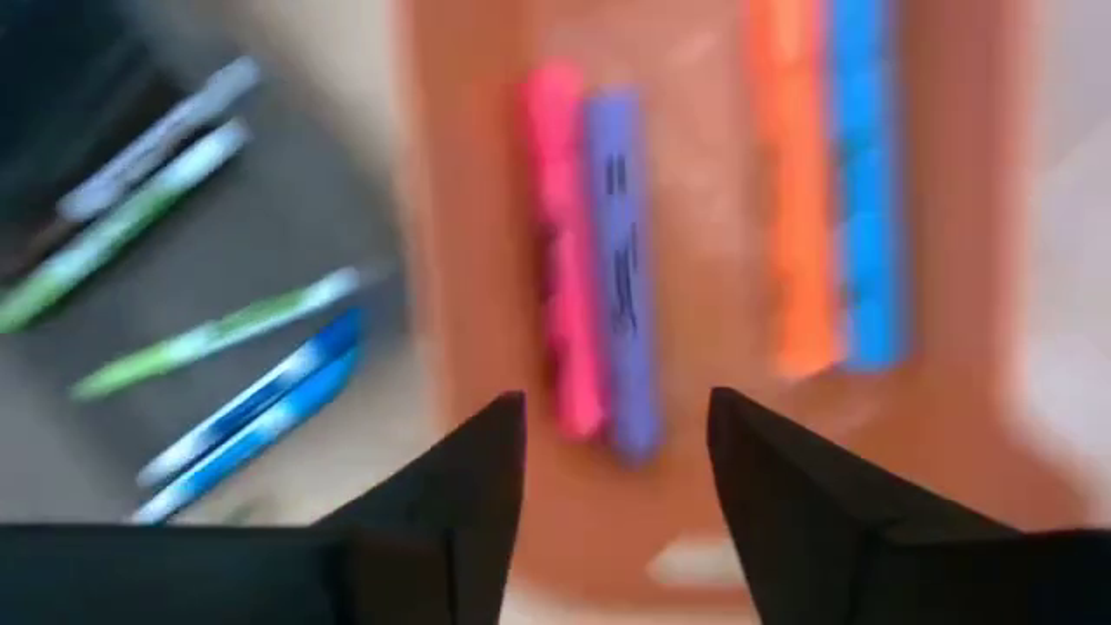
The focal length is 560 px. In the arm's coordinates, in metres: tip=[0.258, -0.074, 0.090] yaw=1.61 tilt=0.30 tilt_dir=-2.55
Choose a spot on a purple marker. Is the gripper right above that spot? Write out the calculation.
Purple marker: pixel (618, 261)
Where the gripper would land: (629, 341)
Offset right in the image ≈ -0.004 m
Offset up in the image ≈ 0.028 m
Image right, in the arm's axes = (cos(yaw), sin(yaw)) = (cos(1.61), sin(1.61)) = (-0.039, 0.999)
Image up, in the arm's axes = (-sin(yaw), cos(yaw)) = (-0.999, -0.039)
Move = offset right · image right + offset up · image up = -0.004 · (-0.039, 0.999) + 0.028 · (-0.999, -0.039) = (-0.028, -0.005) m
Goal = tip + move = (0.258, -0.074) + (-0.028, -0.005) = (0.230, -0.079) m
Distance to move = √((-0.028)² + (-0.005)²) = 0.028 m
Lined up (within 0.02 m)? 0.028 ≥ 0.02, so no
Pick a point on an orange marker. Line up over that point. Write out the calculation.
Orange marker: pixel (785, 174)
Where the gripper would land: (629, 341)
Offset right in the image ≈ 0.051 m
Offset up in the image ≈ 0.057 m
Image right, in the arm's axes = (cos(yaw), sin(yaw)) = (cos(1.61), sin(1.61)) = (-0.039, 0.999)
Image up, in the arm's axes = (-sin(yaw), cos(yaw)) = (-0.999, -0.039)
Move = offset right · image right + offset up · image up = 0.051 · (-0.039, 0.999) + 0.057 · (-0.999, -0.039) = (-0.059, 0.049) m
Goal = tip + move = (0.258, -0.074) + (-0.059, 0.049) = (0.199, -0.025) m
Distance to move = √((-0.059)² + 0.049²) = 0.077 m
Lined up before the move (within 0.02 m)? 0.077 ≥ 0.02, so no
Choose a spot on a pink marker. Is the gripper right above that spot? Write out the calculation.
Pink marker: pixel (559, 243)
Where the gripper would land: (629, 341)
Offset right in the image ≈ -0.024 m
Offset up in the image ≈ 0.034 m
Image right, in the arm's axes = (cos(yaw), sin(yaw)) = (cos(1.61), sin(1.61)) = (-0.039, 0.999)
Image up, in the arm's axes = (-sin(yaw), cos(yaw)) = (-0.999, -0.039)
Move = offset right · image right + offset up · image up = -0.024 · (-0.039, 0.999) + 0.034 · (-0.999, -0.039) = (-0.033, -0.025) m
Goal = tip + move = (0.258, -0.074) + (-0.033, -0.025) = (0.225, -0.099) m
Distance to move = √((-0.033)² + (-0.025)²) = 0.041 m
Lined up (within 0.02 m)? 0.041 ≥ 0.02, so no
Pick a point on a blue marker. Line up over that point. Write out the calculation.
Blue marker: pixel (863, 174)
Where the gripper would land: (629, 341)
Offset right in the image ≈ 0.076 m
Offset up in the image ≈ 0.057 m
Image right, in the arm's axes = (cos(yaw), sin(yaw)) = (cos(1.61), sin(1.61)) = (-0.039, 0.999)
Image up, in the arm's axes = (-sin(yaw), cos(yaw)) = (-0.999, -0.039)
Move = offset right · image right + offset up · image up = 0.076 · (-0.039, 0.999) + 0.057 · (-0.999, -0.039) = (-0.060, 0.074) m
Goal = tip + move = (0.258, -0.074) + (-0.060, 0.074) = (0.198, 0.000) m
Distance to move = √((-0.060)² + 0.074²) = 0.095 m
Lined up before the move (within 0.02 m)? 0.095 ≥ 0.02, so no
